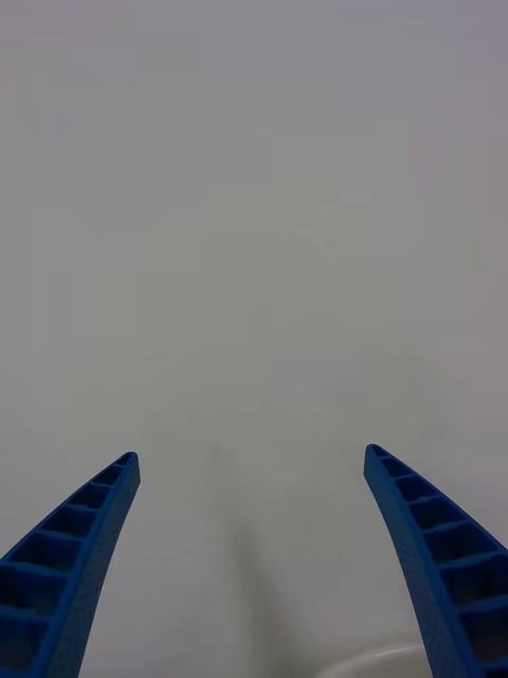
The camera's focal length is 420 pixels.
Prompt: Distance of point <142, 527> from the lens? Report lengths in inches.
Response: 8.8 inches.

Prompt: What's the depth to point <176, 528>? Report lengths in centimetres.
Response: 22.1 centimetres.

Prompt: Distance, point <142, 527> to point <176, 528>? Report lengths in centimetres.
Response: 1.9 centimetres.

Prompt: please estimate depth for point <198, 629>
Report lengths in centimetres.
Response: 21.9 centimetres.

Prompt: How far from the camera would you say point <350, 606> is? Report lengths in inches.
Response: 8.3 inches.

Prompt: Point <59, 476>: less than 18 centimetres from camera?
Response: Nope.

